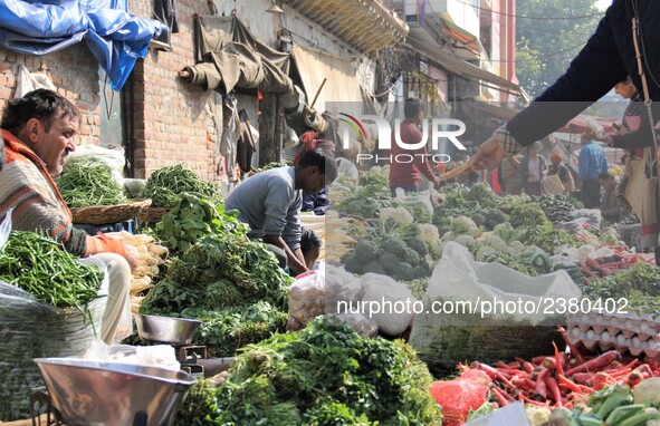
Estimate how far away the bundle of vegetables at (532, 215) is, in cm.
427.0
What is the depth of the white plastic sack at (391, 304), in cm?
448.8
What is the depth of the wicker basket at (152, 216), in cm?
721.5
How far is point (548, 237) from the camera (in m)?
4.301
